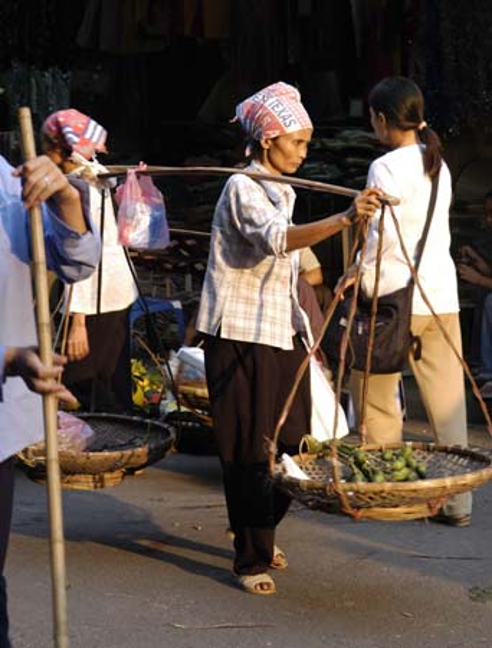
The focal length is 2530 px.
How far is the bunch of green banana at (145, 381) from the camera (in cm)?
1329.4
